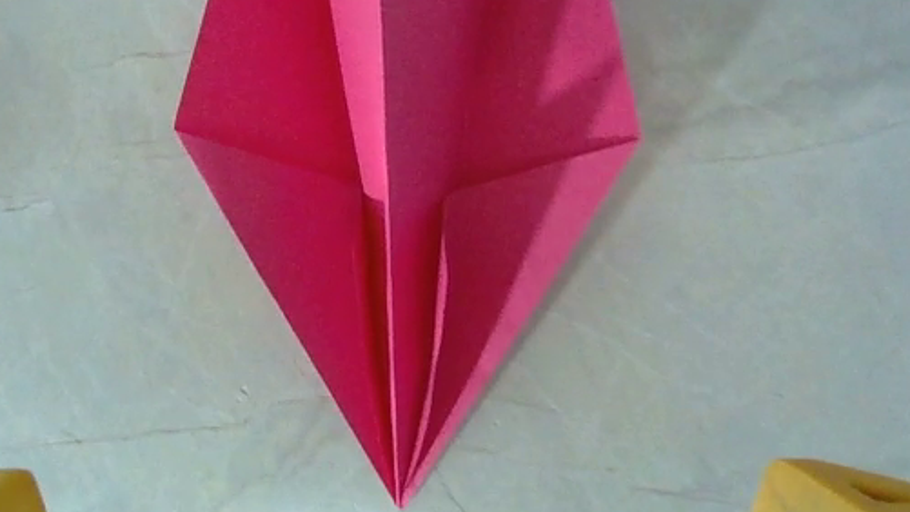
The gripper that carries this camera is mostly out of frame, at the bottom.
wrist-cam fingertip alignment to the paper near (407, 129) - 0.003 metres to the right; 0.017 metres up
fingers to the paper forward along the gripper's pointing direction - 0.105 metres
